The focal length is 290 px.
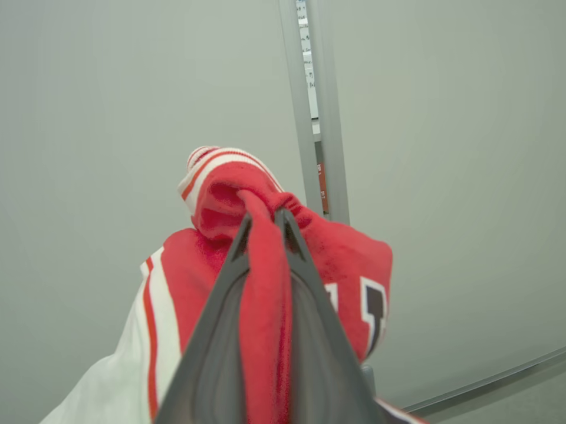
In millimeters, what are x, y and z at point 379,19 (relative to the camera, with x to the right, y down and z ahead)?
(171, -343, 508)

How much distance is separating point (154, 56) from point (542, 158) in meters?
0.822

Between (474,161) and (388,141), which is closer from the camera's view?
(388,141)

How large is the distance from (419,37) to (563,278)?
0.690 m

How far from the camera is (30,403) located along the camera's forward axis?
19.09 inches

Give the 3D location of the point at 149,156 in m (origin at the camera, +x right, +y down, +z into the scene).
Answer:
(-0.226, -0.093, 0.466)

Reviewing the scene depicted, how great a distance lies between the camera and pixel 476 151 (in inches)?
24.08

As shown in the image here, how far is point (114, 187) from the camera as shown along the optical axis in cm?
46.1

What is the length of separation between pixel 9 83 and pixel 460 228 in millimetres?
872

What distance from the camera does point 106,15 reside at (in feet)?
1.352

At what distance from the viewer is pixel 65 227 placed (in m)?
0.452

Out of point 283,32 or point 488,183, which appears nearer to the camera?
point 283,32

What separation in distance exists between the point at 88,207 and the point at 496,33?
2.717ft

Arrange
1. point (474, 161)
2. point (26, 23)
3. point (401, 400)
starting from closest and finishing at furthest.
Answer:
point (26, 23)
point (474, 161)
point (401, 400)

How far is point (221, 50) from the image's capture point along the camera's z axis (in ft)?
1.522

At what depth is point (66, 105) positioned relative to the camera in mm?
422

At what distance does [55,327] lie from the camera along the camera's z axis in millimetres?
475
